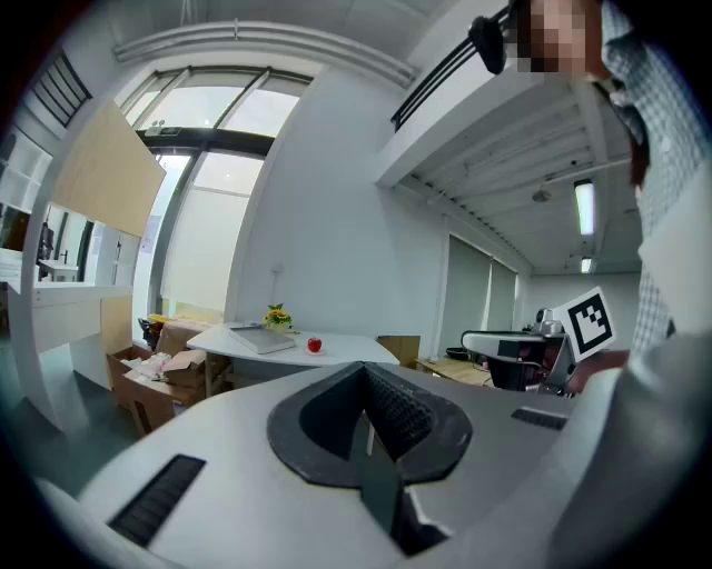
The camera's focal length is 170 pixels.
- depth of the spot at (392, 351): 167 cm
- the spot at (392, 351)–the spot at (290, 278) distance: 124 cm
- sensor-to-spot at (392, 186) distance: 169 cm
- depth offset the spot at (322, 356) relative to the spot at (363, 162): -78 cm
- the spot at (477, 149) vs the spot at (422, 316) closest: the spot at (477, 149)
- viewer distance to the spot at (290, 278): 135 cm
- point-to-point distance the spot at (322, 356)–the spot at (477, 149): 211 cm
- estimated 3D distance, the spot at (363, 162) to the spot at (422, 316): 186 cm
